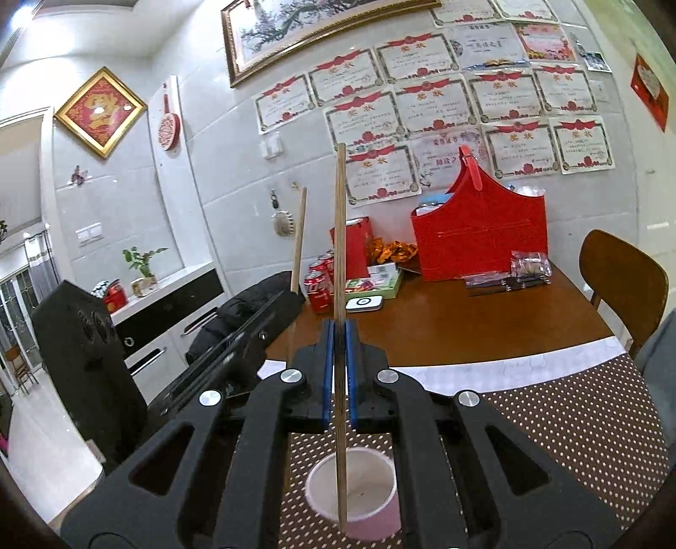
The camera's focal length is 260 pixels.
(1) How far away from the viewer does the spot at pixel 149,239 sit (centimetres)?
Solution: Close to 125 cm.
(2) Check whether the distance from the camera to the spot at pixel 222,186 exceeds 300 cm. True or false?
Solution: false
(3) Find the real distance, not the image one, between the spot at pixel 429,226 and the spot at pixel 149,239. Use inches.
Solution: Close to 59 in.
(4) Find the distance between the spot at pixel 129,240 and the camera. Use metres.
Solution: The depth is 1.12 m.
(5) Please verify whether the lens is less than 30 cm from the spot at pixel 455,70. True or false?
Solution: false
